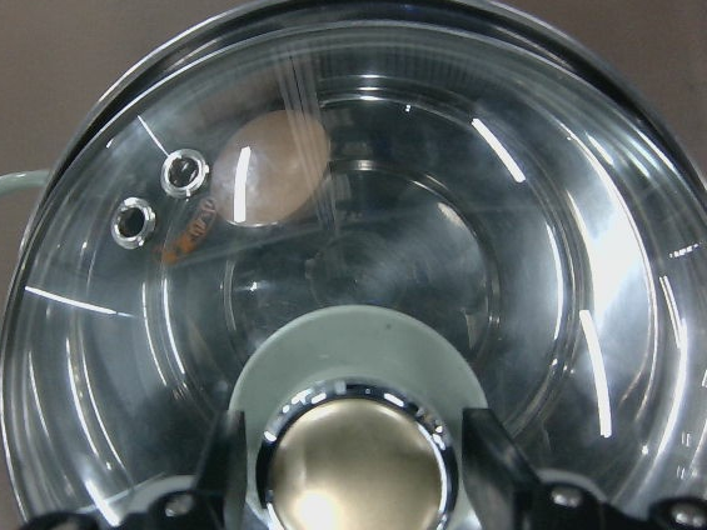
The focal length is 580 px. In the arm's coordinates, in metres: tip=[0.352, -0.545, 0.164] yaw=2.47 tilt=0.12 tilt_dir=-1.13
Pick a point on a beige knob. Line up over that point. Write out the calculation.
Beige knob: at (357, 460)
Where the gripper would land: (353, 443)
Offset right in the image ≈ 0.002 m
Offset up in the image ≈ 0.005 m, after correcting for the viewing angle (in raw pixels, the point is below the landing spot)
Image right, in the arm's axes = (cos(yaw), sin(yaw)) = (cos(2.47), sin(2.47)) = (-0.783, 0.622)
Image up, in the arm's axes = (-sin(yaw), cos(yaw)) = (-0.622, -0.783)
Move = offset right * image right + offset up * image up = 0.002 * (-0.783, 0.622) + 0.005 * (-0.622, -0.783) = (-0.005, -0.003) m
Goal = tip + move = (0.352, -0.545) + (-0.005, -0.003) = (0.347, -0.548) m
Length of the move = sqrt((-0.005)^2 + (-0.003)^2) = 0.006 m
Lined up before moving (within 0.02 m)? 0.006 < 0.02, so yes
